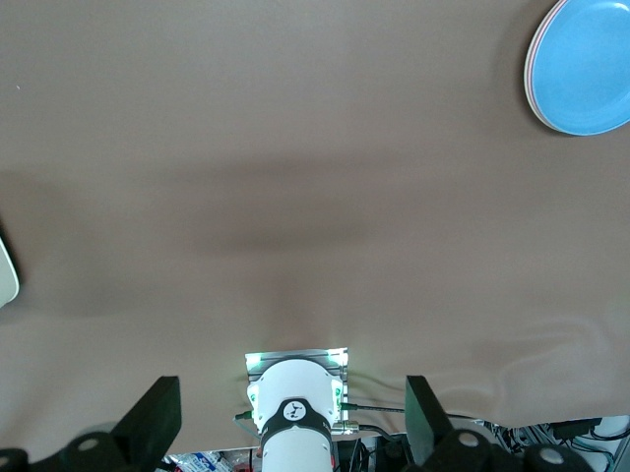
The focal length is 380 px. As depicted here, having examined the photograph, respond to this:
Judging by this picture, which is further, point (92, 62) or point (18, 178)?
point (18, 178)

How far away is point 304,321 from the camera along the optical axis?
0.692 metres

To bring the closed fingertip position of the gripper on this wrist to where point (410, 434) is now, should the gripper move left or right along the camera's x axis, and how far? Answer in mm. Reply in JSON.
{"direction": "right", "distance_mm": 45}

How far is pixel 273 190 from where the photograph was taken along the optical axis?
58.1cm

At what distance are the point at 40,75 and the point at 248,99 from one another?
0.876 ft

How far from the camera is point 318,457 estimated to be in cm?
57.1

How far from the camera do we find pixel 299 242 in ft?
2.041

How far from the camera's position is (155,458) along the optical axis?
0.127 m

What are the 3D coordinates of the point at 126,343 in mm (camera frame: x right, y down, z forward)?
(-345, 186, 683)

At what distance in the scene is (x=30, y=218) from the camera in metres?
0.571

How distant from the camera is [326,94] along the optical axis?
1.733 ft

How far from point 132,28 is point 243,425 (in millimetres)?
733

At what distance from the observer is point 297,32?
49.3 centimetres

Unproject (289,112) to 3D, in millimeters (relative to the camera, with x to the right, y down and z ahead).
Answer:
(-40, -179, 534)

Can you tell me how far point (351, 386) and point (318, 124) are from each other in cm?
52.0

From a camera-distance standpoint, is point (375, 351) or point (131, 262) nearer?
point (131, 262)

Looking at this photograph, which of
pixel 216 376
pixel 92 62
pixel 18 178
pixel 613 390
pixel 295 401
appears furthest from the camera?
pixel 613 390

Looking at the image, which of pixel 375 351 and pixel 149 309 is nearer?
pixel 149 309

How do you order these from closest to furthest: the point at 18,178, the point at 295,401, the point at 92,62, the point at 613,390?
1. the point at 92,62
2. the point at 18,178
3. the point at 295,401
4. the point at 613,390

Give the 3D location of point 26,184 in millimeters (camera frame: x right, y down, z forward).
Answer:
(-424, -81, 549)

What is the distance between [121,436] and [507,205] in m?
0.640

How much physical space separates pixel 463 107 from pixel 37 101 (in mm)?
586

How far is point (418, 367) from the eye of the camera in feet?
2.503

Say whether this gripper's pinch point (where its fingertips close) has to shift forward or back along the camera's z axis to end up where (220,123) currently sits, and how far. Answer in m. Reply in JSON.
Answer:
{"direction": "forward", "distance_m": 0.369}

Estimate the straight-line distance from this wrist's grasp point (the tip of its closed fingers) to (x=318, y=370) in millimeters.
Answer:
587

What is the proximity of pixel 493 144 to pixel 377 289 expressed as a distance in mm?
300

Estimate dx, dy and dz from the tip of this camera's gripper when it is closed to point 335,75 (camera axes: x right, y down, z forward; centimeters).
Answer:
(3.4, -28.8, 35.4)
